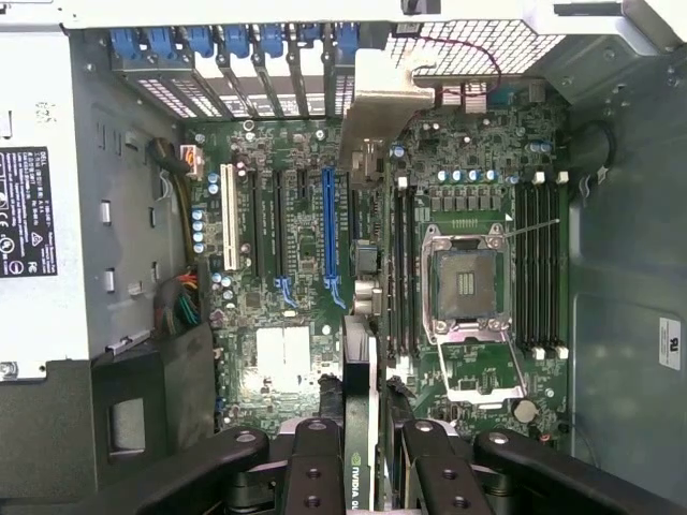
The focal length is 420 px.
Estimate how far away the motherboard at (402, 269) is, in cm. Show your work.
Real span ~ 30.5 cm
Opposite edges: (210, 273), (566, 267)
Span in pixels = sqrt((566 - 210)**2 + (273 - 267)**2) = 356 px
Depth = focal length * real span / span in pixels = 420 * 30.5 / 356 = 36.0 cm
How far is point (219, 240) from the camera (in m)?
0.35
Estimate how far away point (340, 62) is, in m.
0.24
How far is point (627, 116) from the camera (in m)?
0.28
